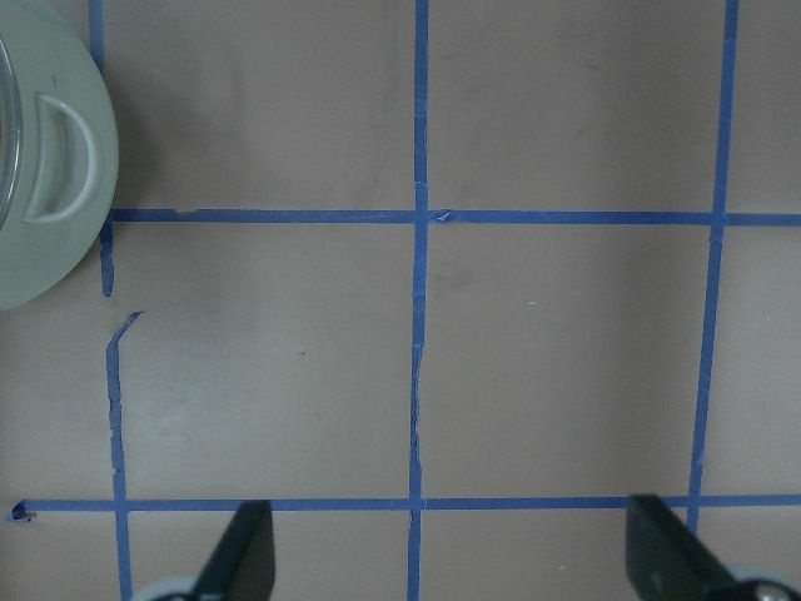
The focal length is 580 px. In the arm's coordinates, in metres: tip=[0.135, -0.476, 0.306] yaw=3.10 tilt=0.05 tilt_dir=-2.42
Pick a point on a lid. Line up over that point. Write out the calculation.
Lid: at (9, 94)
Where the gripper would land: (407, 346)
Error right in the picture ≈ -0.215 m
Error up in the picture ≈ 0.163 m
Picture right, in the arm's axes = (cos(yaw), sin(yaw)) = (cos(3.10), sin(3.10)) = (-0.999, 0.042)
Picture up, in the arm's axes = (-sin(yaw), cos(yaw)) = (-0.042, -0.999)
Move = error right × picture right + error up × picture up = -0.215 × (-0.999, 0.042) + 0.163 × (-0.042, -0.999) = (0.208, -0.172) m
Goal = tip + move = (0.135, -0.476) + (0.208, -0.172) = (0.343, -0.648) m
Length of the move = √(0.208² + (-0.172)²) = 0.270 m
Lined up before the move (within 0.02 m)? 0.270 ≥ 0.02, so no
